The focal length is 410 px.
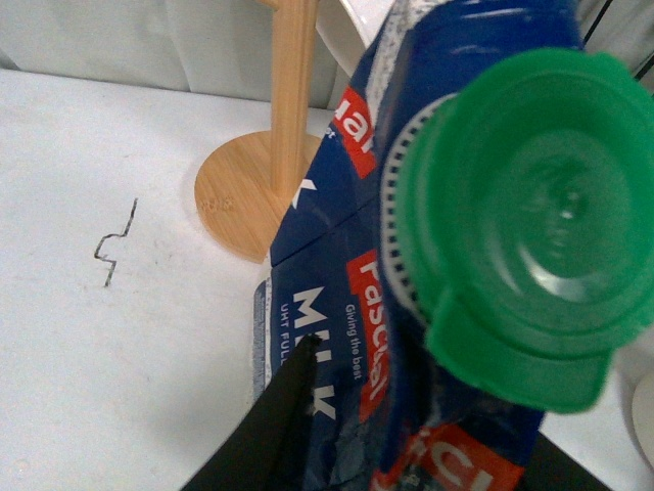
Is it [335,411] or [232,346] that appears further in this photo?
[232,346]

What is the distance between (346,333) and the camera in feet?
0.35

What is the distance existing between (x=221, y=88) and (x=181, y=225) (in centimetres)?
13.9

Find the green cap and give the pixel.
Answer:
(521,214)

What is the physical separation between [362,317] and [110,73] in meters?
0.34

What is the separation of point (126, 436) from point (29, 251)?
13.4cm

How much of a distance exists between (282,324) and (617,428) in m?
0.23

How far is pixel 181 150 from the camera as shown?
1.038 ft

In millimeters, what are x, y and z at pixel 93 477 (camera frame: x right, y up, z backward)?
(-108, -104, -186)

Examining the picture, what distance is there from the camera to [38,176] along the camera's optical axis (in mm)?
283

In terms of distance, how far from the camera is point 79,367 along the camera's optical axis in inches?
8.39

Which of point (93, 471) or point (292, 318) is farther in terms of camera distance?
point (93, 471)

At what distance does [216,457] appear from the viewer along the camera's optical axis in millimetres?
63

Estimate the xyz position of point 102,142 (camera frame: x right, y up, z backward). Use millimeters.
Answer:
(-172, 84, -311)

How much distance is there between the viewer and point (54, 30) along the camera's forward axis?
0.975 feet

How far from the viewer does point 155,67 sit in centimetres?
32.6

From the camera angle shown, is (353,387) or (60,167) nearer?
(353,387)

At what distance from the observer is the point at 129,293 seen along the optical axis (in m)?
0.24
